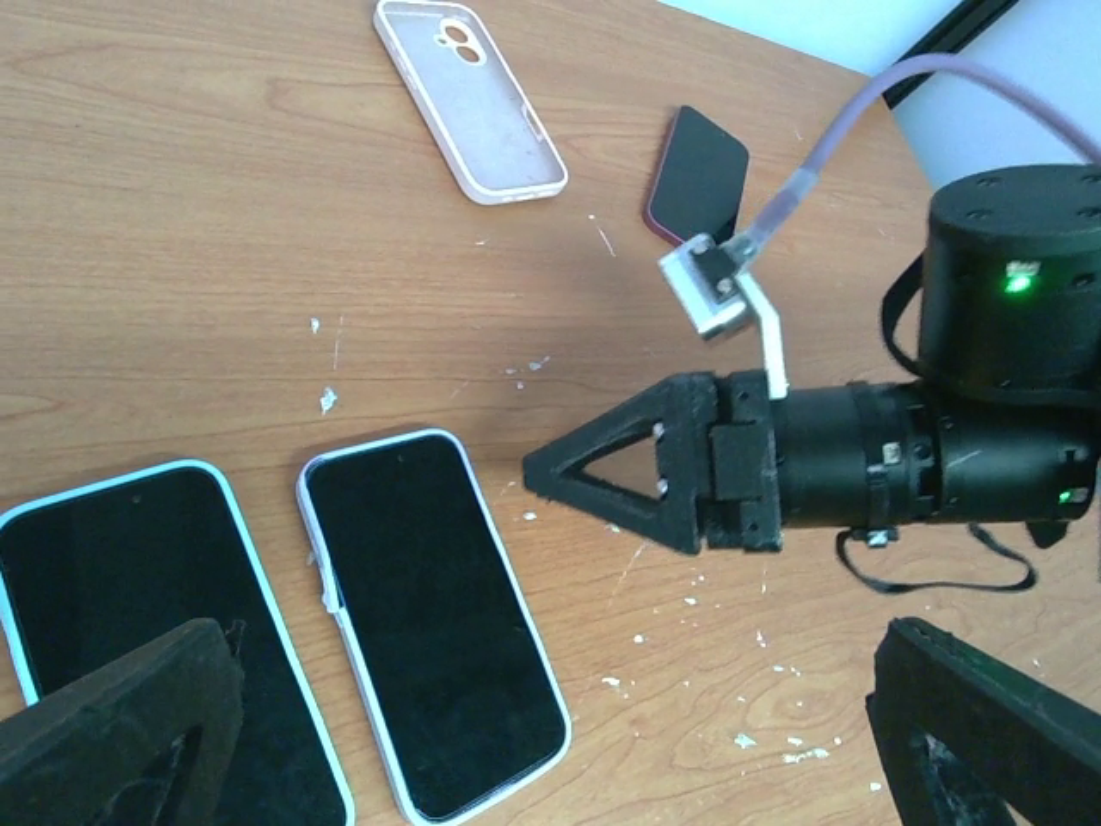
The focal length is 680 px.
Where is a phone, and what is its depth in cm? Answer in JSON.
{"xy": [422, 594], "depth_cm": 27.5}
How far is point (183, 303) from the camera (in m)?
0.288
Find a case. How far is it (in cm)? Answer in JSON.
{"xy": [491, 136], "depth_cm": 41.7}
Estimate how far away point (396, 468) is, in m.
0.292
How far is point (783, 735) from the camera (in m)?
0.344
